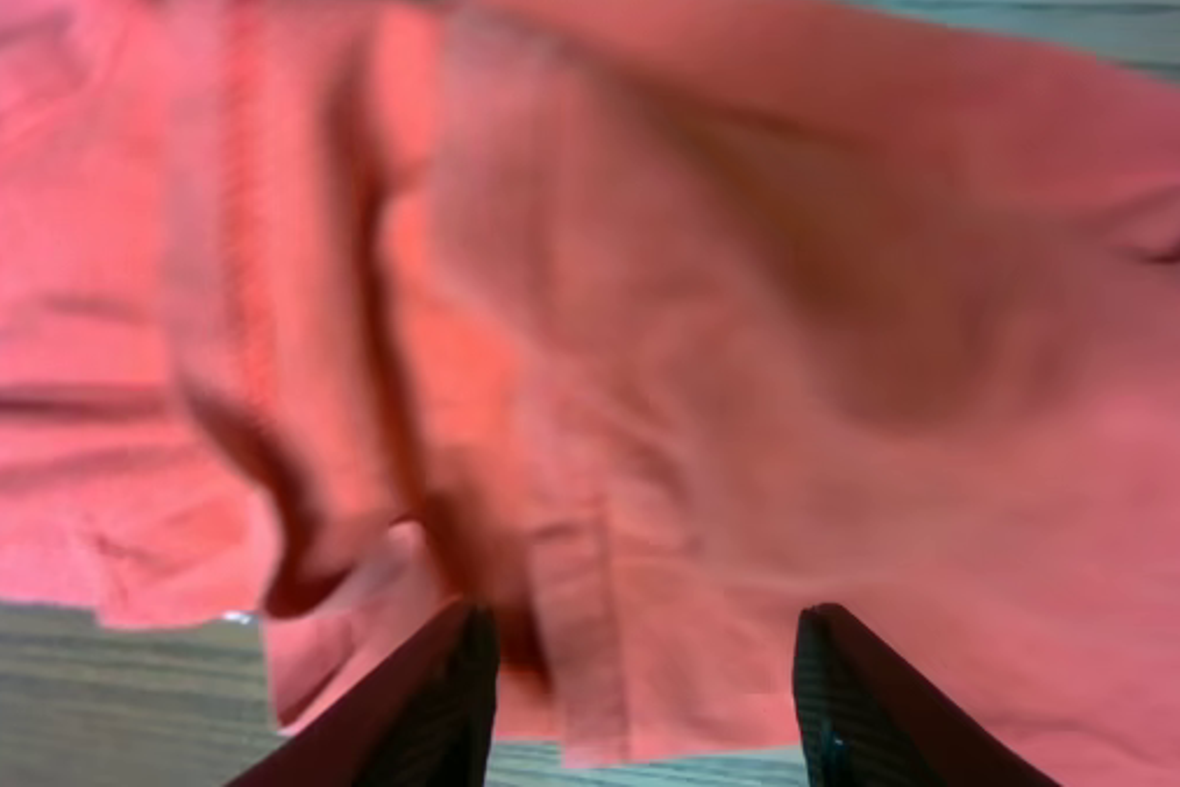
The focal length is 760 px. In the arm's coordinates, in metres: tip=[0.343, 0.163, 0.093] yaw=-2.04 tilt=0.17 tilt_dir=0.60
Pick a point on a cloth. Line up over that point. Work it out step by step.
Cloth: pixel (631, 301)
Spot straight below the gripper: (699, 391)
Offset right in the picture ≈ -0.016 m
Offset up in the picture ≈ 0.021 m
Picture right, in the arm's axes = (cos(yaw), sin(yaw)) = (cos(-2.04), sin(-2.04)) = (-0.452, -0.892)
Picture up, in the arm's axes = (-sin(yaw), cos(yaw)) = (0.892, -0.452)
Move = offset right × picture right + offset up × picture up = -0.016 × (-0.452, -0.892) + 0.021 × (0.892, -0.452) = (0.026, 0.005) m
Target = tip + move = (0.343, 0.163) + (0.026, 0.005) = (0.369, 0.168) m
Distance to move = √(0.026² + 0.005²) = 0.026 m
Lined up already (within 0.02 m)? 0.026 ≥ 0.02, so no
